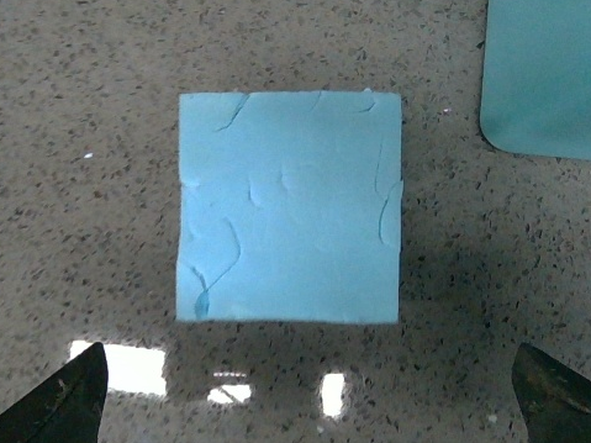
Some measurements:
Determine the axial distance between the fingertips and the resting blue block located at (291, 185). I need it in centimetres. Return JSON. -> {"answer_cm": 3.8}
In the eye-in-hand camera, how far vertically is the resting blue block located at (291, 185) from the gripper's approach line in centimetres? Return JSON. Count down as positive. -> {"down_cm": -2.1}
